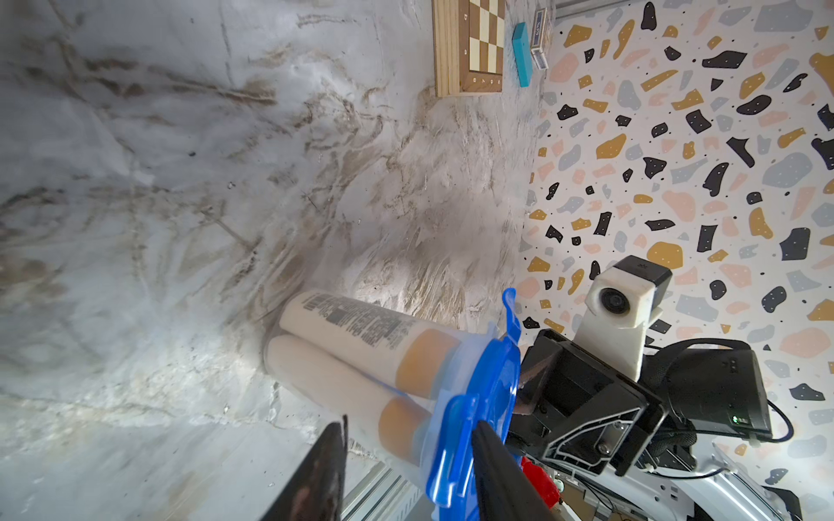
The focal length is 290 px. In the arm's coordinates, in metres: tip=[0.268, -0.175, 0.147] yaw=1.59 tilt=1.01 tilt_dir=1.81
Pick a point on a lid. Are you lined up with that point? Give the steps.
Lid: at (488, 402)
Where the gripper would land, going straight down: (211, 329)
Offset right in the picture: about 0.035 m
Offset up in the picture: about -0.006 m
Picture right, in the arm's axes = (cos(yaw), sin(yaw)) = (cos(1.59), sin(1.59)) = (-0.019, 1.000)
Picture up, in the arm's axes = (-sin(yaw), cos(yaw)) = (-1.000, -0.019)
Move = offset right * picture right + offset up * picture up = 0.035 * (-0.019, 1.000) + (-0.006) * (-1.000, -0.019) = (0.005, 0.035) m
New position = tip + move = (0.268, -0.175) + (0.005, 0.035) = (0.273, -0.140) m
Distance to move = sqrt(0.005^2 + 0.035^2) = 0.035 m
Lined up (within 0.02 m)? 0.035 >= 0.02, so no
